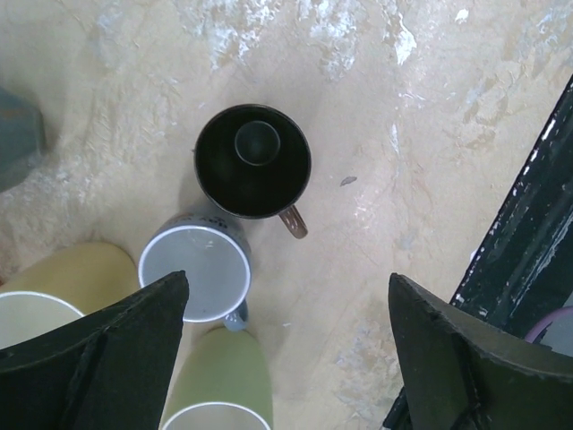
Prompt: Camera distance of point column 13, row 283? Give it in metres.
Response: About 0.236 m from the camera.

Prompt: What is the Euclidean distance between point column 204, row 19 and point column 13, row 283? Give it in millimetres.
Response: I get 211 mm.

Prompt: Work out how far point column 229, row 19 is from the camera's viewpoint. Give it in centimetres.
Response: It's about 27.6 cm away.

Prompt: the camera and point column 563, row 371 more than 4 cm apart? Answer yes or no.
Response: yes

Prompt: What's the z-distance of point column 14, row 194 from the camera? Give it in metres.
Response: Around 0.310 m.

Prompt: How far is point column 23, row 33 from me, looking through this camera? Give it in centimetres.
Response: That's 27.4 cm.

